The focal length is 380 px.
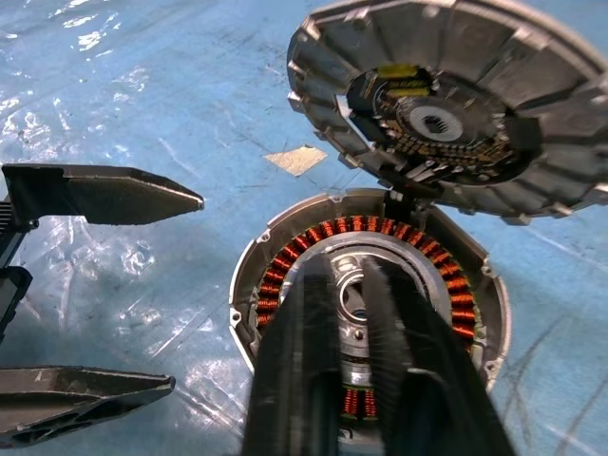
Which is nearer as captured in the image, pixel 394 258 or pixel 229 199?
pixel 394 258

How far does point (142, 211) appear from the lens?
162mm

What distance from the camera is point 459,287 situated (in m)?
0.13

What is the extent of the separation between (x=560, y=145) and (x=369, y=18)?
5.3 cm

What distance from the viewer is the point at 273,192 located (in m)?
0.21

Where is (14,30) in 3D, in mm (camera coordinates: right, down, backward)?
(-291, -203, -381)

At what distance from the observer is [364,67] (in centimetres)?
9.7

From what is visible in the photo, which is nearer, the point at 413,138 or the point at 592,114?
the point at 592,114

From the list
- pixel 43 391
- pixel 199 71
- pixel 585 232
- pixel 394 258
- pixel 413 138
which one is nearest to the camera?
pixel 43 391

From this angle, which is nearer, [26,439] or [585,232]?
[26,439]

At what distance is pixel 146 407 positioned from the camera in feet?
0.48

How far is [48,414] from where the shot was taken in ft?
0.32

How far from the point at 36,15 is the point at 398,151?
0.46 m

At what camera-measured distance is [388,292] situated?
79mm

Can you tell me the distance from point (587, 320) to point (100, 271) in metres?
0.22

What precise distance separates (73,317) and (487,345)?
0.576 feet

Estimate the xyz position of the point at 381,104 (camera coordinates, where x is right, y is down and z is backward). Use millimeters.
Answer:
(24, -37, -111)

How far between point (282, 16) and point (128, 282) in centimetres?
27.6

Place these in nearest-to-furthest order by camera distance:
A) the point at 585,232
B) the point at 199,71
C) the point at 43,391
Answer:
the point at 43,391 → the point at 585,232 → the point at 199,71

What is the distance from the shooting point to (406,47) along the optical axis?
84 mm

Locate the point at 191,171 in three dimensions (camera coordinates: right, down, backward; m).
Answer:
(-0.065, -0.034, -0.226)

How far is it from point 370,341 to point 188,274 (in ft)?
0.41

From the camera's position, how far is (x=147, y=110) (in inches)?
10.52
